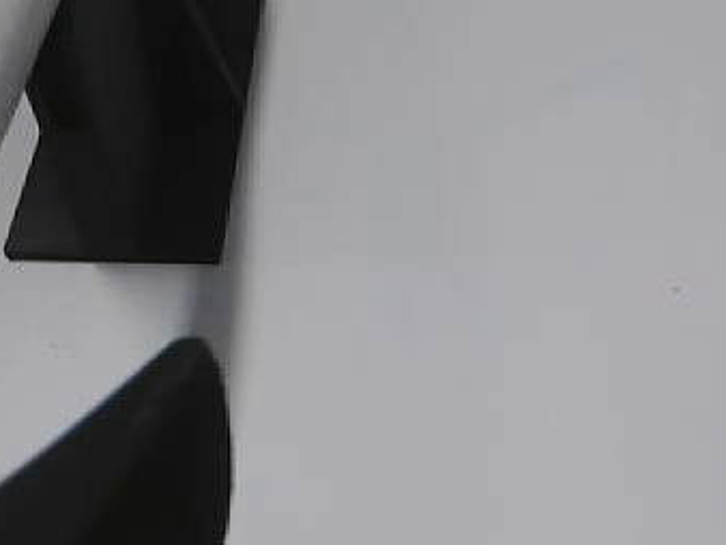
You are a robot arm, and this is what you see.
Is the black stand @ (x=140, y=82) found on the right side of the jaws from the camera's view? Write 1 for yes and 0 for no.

0

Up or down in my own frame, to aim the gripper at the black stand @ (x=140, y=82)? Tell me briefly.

Shift down.

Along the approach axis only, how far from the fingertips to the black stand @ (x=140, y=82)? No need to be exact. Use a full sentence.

The remaining forward travel before the fingers are even with the black stand @ (x=140, y=82) is 0.28 meters.

